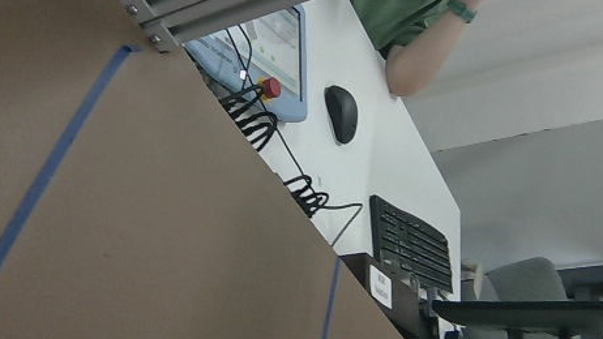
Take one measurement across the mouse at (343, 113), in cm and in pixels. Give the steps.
True size ≈ 10.3 cm
Opposite edges: (335, 84), (351, 138)
Size in pixels = √((351 - 335)² + (138 - 84)²) = 56 px
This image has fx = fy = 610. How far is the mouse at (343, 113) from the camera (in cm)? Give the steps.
Distance from the camera = focal length · true size / size in pixels = 610 · 10.3 / 56 = 112.2 cm
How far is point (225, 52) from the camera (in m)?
0.77
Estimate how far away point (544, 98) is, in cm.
231.2
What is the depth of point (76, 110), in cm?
45.3
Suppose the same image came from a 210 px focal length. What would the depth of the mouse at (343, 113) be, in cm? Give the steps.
Distance from the camera = focal length · true size / size in pixels = 210 · 10.3 / 56 = 38.6 cm
